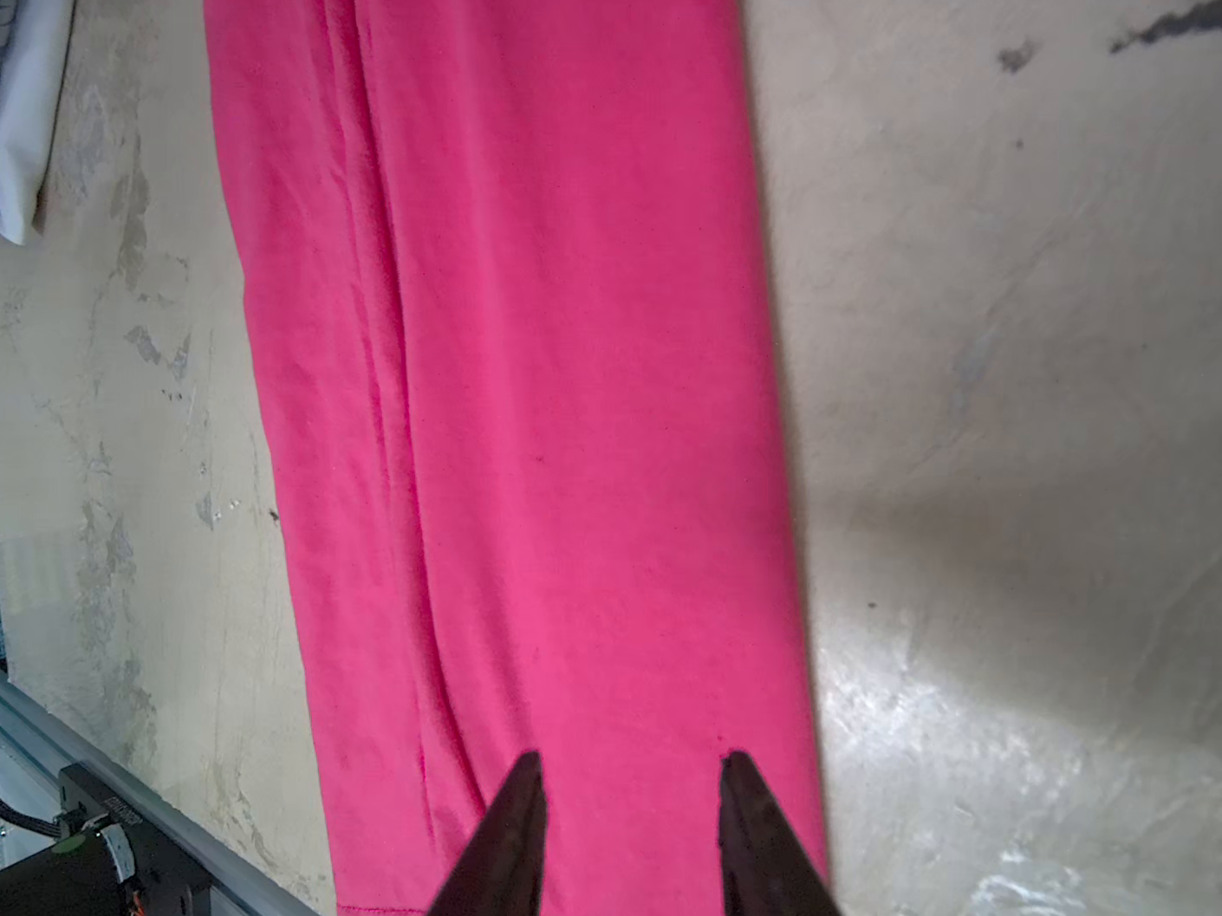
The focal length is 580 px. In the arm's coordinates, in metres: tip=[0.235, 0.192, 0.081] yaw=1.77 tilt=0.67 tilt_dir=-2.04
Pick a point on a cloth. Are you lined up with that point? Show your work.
Cloth: pixel (484, 142)
Where the gripper would land, going straight down: (759, 658)
Gap right in the image ≈ -0.078 m
Gap up in the image ≈ 0.132 m
Image right, in the arm's axes = (cos(yaw), sin(yaw)) = (cos(1.77), sin(1.77)) = (-0.198, 0.980)
Image up, in the arm's axes = (-sin(yaw), cos(yaw)) = (-0.980, -0.198)
Move = gap right · image right + gap up · image up = -0.078 · (-0.198, 0.980) + 0.132 · (-0.980, -0.198) = (-0.114, -0.103) m
New position = tip + move = (0.235, 0.192) + (-0.114, -0.103) = (0.121, 0.089) m
Distance to move = √((-0.114)² + (-0.103)²) = 0.154 m
Lined up (within 0.02 m)? 0.154 ≥ 0.02, so no
